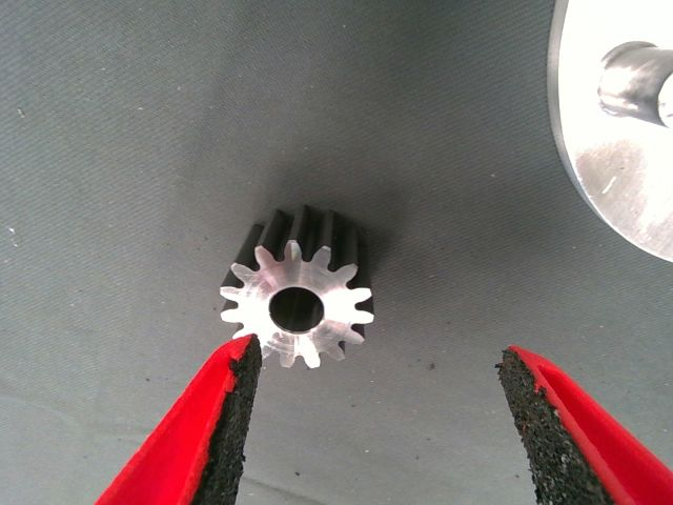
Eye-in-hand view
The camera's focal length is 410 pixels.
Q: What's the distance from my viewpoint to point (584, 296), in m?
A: 0.135
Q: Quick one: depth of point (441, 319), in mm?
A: 140
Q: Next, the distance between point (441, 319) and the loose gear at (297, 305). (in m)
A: 0.053
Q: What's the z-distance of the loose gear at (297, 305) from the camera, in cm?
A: 11.6
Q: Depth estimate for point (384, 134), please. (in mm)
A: 111
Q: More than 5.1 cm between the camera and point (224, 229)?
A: yes
